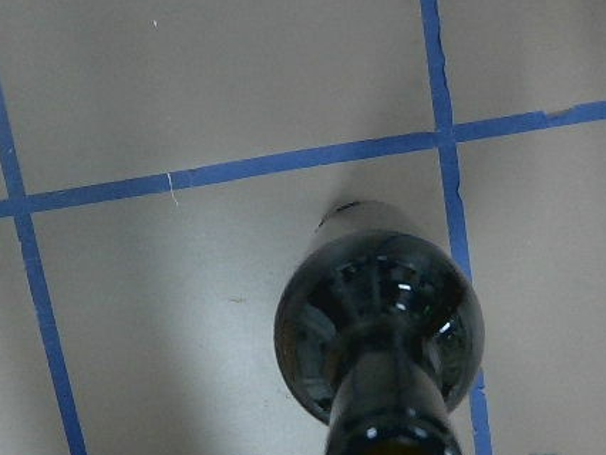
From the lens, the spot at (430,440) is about 0.127m away.
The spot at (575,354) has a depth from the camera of 0.369m.
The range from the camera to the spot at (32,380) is 0.398m.
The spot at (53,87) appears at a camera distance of 0.370m.
